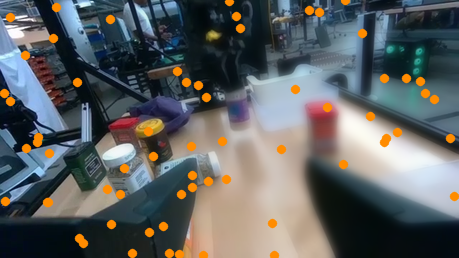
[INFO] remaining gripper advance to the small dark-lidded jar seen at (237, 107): 0.381 meters
